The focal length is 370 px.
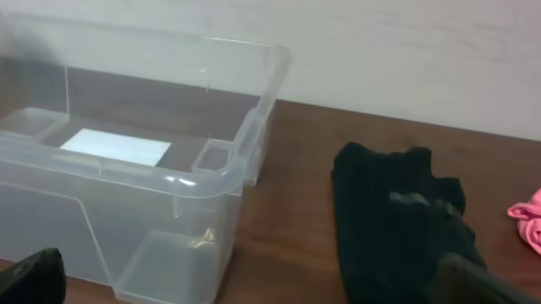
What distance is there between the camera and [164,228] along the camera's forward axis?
8.48 inches

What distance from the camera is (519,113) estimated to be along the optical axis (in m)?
0.58

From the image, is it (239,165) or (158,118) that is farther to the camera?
(158,118)

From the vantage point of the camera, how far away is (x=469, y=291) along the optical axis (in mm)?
86

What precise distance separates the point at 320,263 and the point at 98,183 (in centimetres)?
20.4

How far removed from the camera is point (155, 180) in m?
0.19

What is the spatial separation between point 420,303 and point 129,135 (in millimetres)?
359

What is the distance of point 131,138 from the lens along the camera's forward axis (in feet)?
1.47

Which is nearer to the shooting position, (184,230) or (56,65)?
(184,230)

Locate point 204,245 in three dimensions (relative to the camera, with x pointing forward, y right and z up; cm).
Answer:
(22.5, -4.0, -5.7)

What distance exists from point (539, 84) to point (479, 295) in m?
0.60

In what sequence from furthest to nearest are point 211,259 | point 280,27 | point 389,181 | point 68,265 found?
point 280,27
point 389,181
point 68,265
point 211,259

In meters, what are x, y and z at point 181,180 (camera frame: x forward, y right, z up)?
(0.189, -0.046, -0.014)

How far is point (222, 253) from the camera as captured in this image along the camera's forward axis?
26.1 cm

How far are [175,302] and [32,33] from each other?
39.6cm

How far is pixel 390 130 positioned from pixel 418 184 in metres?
0.21

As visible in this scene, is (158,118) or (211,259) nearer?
(211,259)

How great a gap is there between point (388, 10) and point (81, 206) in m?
0.49

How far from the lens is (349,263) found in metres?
0.31

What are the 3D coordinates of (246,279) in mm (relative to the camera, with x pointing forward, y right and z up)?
(305, -20, -104)

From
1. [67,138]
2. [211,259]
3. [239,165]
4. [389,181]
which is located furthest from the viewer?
[67,138]

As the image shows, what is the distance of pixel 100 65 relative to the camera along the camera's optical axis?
457mm

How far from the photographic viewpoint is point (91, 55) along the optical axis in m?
0.45
